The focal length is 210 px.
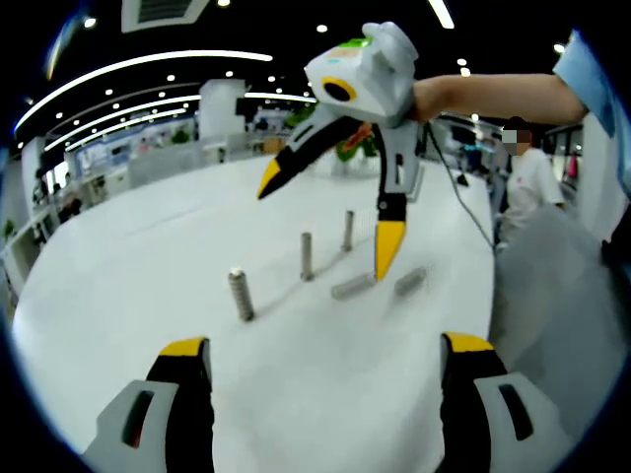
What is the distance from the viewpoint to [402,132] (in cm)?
14.2

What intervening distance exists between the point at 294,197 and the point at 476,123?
218.23 inches

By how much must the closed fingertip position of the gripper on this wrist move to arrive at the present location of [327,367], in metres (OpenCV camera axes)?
(0.001, 0.043, 0.032)

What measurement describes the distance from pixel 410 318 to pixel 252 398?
16.4 centimetres

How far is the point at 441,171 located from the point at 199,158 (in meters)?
1.396

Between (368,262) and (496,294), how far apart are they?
209mm

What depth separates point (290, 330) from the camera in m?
0.178

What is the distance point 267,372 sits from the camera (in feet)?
0.455

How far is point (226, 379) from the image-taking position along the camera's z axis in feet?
0.417

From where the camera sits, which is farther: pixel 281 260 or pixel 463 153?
pixel 463 153

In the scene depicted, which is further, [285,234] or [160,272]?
[285,234]

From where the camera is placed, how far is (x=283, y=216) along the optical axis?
394mm

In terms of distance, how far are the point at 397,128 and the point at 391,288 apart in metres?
0.172

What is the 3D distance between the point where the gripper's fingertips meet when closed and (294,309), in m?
0.091

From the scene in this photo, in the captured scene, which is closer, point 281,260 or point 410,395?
point 410,395

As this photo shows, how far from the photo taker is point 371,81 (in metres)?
0.101

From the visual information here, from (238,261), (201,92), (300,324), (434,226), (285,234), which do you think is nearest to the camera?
(300,324)

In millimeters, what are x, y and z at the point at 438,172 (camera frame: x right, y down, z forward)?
(689, -406, 1059)

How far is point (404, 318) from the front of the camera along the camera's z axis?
0.629 ft

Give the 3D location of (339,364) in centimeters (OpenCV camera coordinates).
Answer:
(1.5, 10.0, 15.0)

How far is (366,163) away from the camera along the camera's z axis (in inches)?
38.17

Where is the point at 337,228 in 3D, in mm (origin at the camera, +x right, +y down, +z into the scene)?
(27, -23, 361)

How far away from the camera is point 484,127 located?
3.229 m

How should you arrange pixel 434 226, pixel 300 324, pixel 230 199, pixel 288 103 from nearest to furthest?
pixel 300 324 → pixel 434 226 → pixel 230 199 → pixel 288 103

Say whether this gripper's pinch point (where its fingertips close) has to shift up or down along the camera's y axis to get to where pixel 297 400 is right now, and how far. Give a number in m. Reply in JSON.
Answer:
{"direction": "down", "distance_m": 0.058}

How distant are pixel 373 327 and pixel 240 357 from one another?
0.124 metres

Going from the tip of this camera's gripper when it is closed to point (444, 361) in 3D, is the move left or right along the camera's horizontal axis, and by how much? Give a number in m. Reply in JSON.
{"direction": "right", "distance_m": 0.060}
